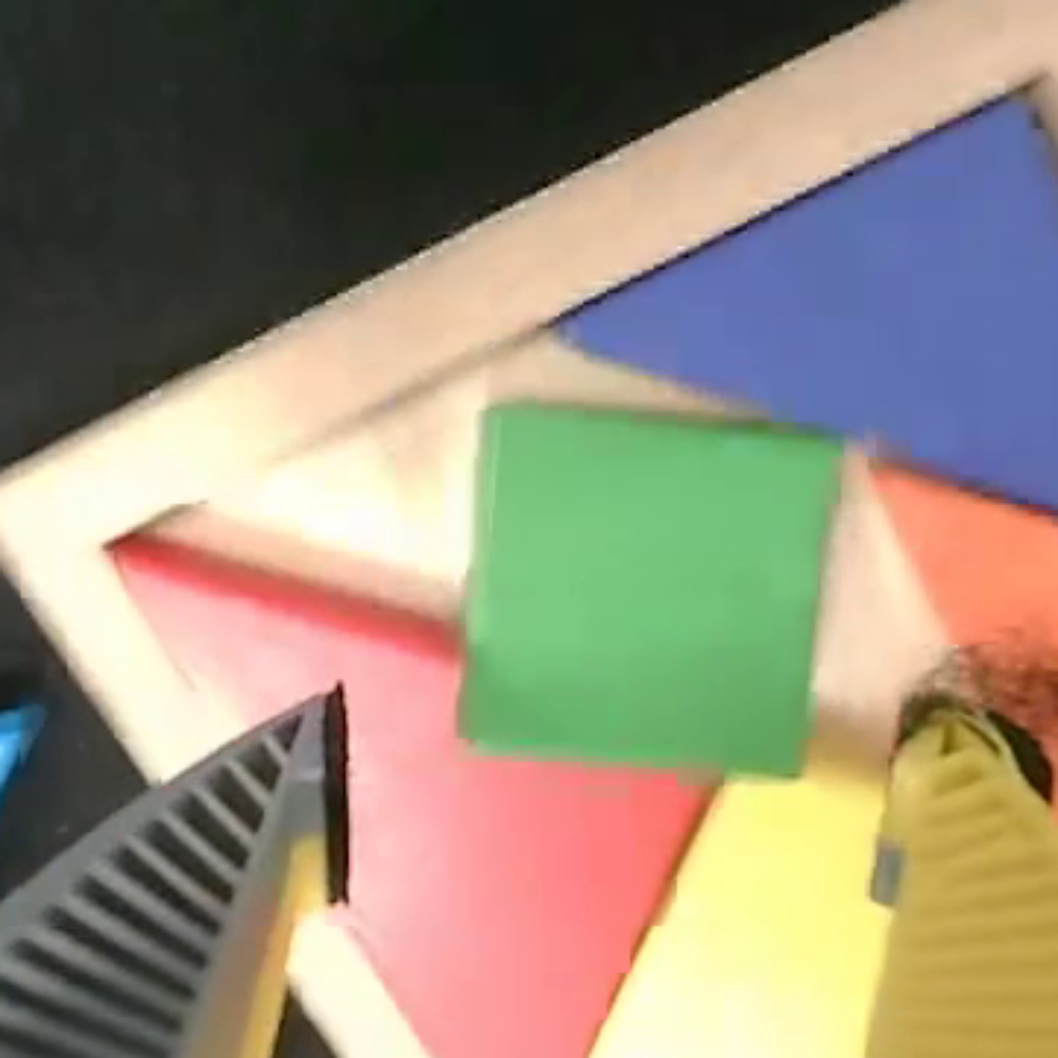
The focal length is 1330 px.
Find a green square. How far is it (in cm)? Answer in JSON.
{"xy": [649, 584], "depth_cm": 13.2}
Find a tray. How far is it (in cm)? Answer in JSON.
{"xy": [241, 432], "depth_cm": 13.3}
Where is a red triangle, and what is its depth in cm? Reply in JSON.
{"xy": [476, 871], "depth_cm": 14.6}
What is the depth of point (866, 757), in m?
0.142
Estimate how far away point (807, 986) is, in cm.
15.0
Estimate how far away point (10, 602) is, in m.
0.147
